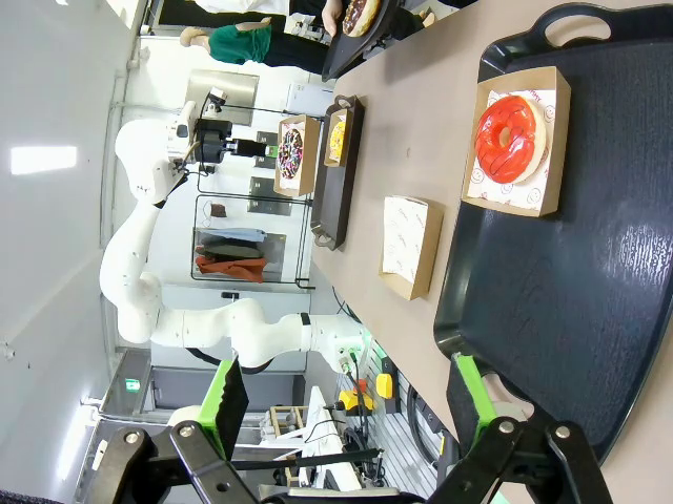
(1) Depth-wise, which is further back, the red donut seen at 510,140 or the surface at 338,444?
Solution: The surface at 338,444
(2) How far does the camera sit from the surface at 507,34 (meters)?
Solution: ~0.377 m
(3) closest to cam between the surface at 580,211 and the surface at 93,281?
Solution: The surface at 580,211
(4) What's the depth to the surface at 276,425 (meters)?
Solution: ~3.440 m
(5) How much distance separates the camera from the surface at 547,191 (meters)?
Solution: ~0.304 m
